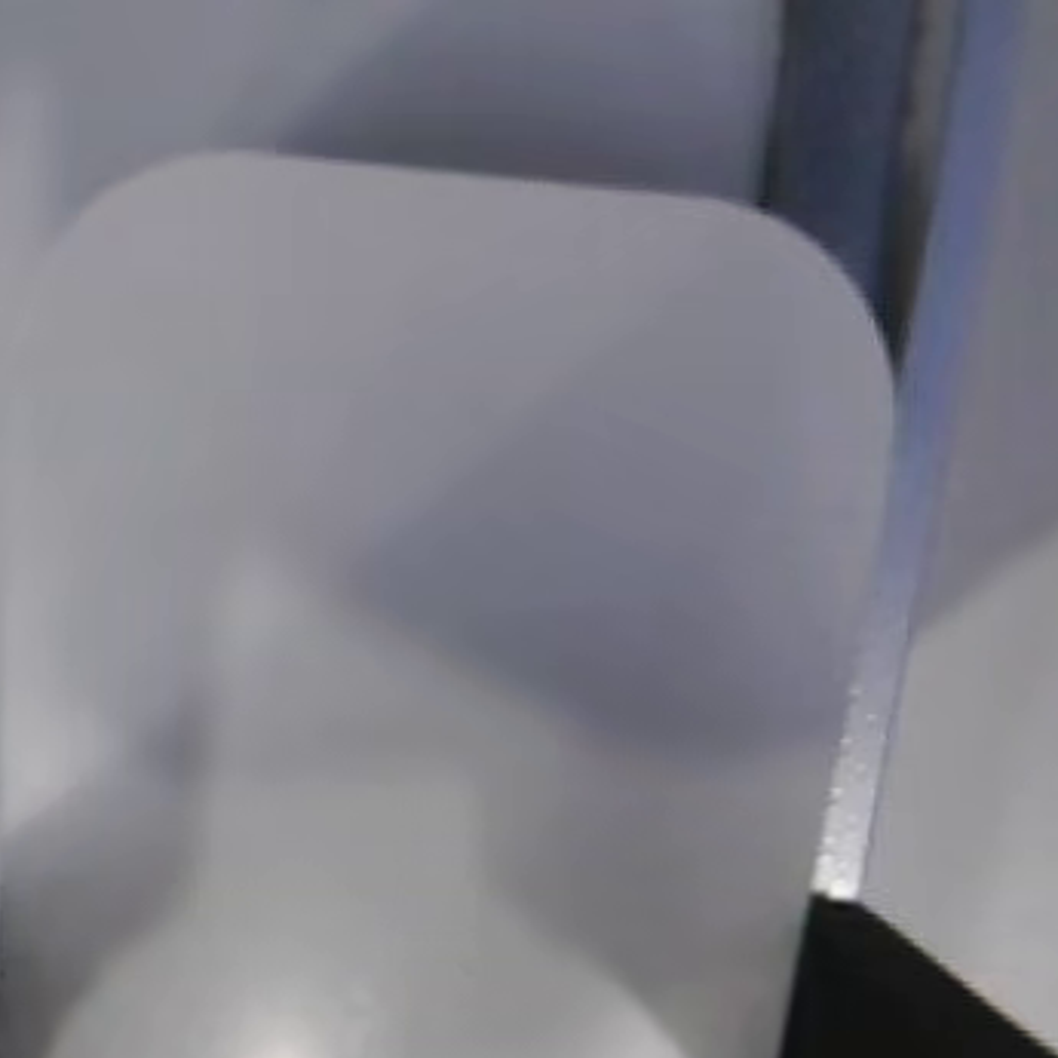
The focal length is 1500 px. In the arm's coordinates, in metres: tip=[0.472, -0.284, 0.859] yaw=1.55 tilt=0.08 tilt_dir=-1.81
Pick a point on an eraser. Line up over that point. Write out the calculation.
Eraser: at (421, 771)
Spot straight below the gripper: (366, 995)
Error right in the image ≈ 0.004 m
Error up in the image ≈ 0.024 m
Image right, in the arm's axes = (cos(yaw), sin(yaw)) = (cos(1.55), sin(1.55)) = (0.021, 1.000)
Image up, in the arm's axes = (-sin(yaw), cos(yaw)) = (-1.000, 0.021)
Move = error right * image right + error up * image up = 0.004 * (0.021, 1.000) + 0.024 * (-1.000, 0.021) = (-0.024, 0.005) m
New position = tip + move = (0.472, -0.284) + (-0.024, 0.005) = (0.448, -0.279) m
Distance to move = sqrt((-0.024)^2 + 0.005^2) = 0.025 m
Lined up before the move (within 0.02 m)? 0.025 >= 0.02, so no
